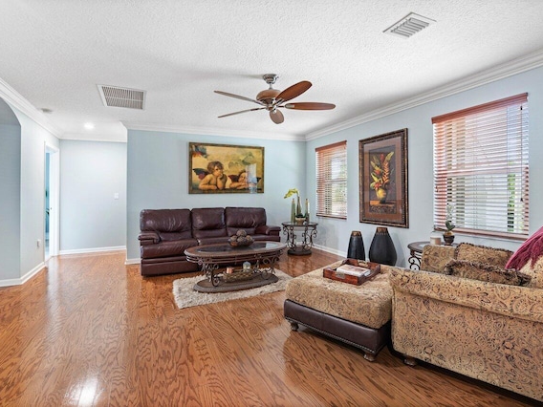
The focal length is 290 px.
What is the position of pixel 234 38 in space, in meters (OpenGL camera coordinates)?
(-0.32, 1.40, -2.44)

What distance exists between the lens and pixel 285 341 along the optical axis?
2373 millimetres

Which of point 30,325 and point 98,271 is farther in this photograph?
point 98,271

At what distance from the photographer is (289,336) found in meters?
2.46

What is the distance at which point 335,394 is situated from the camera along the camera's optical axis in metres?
1.74

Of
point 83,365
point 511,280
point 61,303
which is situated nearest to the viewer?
point 511,280

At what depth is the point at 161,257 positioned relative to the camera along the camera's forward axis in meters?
4.29

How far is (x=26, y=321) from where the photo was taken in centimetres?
269

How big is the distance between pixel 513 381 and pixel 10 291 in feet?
16.4

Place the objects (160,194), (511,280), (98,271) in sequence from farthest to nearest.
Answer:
(160,194) > (98,271) > (511,280)

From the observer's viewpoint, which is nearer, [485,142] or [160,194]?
[485,142]

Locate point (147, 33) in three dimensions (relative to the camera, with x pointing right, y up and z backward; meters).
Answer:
(-1.02, 1.40, -2.34)

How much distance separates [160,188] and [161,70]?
2.78 m

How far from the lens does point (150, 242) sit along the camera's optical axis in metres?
4.31

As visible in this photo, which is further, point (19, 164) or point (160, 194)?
point (160, 194)

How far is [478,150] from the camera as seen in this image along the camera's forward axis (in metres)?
3.37

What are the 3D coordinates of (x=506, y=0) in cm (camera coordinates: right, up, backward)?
(163, 141, -204)

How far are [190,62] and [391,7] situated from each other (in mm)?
1841

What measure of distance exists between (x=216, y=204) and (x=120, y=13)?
13.1 ft

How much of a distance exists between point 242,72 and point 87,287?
336cm

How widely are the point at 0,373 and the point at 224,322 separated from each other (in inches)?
63.4

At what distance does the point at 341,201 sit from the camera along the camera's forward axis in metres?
5.57

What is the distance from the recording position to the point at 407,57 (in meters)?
2.85
